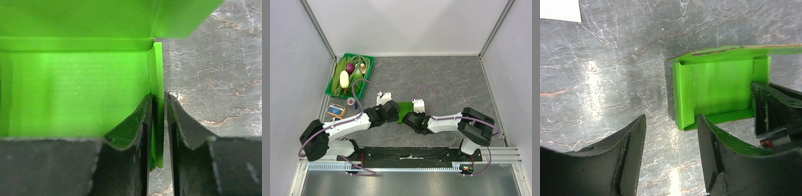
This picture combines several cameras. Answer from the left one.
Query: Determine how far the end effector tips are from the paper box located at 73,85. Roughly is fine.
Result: Around 0.06m.
